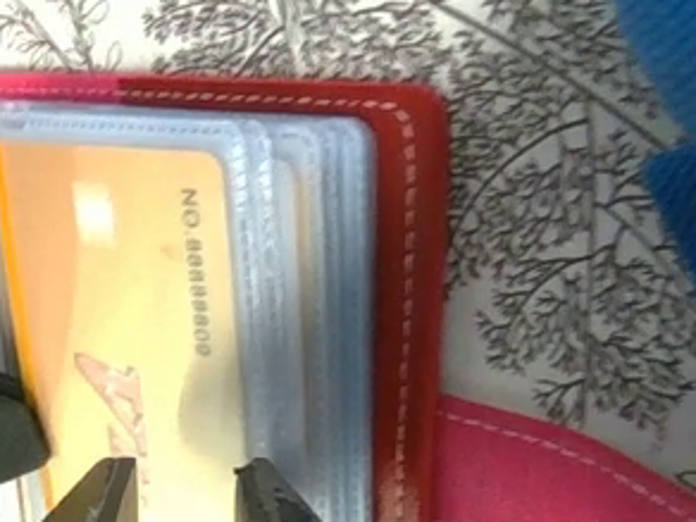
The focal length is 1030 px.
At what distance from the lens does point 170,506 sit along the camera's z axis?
168 millimetres

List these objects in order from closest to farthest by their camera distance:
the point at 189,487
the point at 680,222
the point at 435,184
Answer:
the point at 680,222
the point at 435,184
the point at 189,487

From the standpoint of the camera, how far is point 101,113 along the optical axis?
15.8 centimetres

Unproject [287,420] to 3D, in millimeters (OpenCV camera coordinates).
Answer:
(-9, 23, 148)

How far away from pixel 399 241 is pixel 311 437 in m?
0.03

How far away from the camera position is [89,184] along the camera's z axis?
0.522ft

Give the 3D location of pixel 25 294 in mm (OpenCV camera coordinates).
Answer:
(-57, 6, 177)

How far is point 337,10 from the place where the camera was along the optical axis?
0.14 meters

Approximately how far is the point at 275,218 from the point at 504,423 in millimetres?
40

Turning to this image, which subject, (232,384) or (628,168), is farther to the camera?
(232,384)

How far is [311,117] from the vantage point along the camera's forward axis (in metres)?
0.14

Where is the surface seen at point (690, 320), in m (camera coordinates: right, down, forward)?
(0.038, 0.007, 0.123)

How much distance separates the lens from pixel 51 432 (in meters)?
0.18

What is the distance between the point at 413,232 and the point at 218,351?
0.04 metres

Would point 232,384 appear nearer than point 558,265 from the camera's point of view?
No

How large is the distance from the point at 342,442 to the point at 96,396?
50 mm

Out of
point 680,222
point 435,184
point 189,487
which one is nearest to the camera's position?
point 680,222

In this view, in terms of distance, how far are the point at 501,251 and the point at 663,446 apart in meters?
0.03

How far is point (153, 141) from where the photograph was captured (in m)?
0.15

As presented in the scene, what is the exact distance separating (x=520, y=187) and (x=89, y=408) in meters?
0.09

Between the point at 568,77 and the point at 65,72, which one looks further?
the point at 65,72

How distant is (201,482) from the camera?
0.16m

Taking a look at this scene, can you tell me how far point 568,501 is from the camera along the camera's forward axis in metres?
0.13
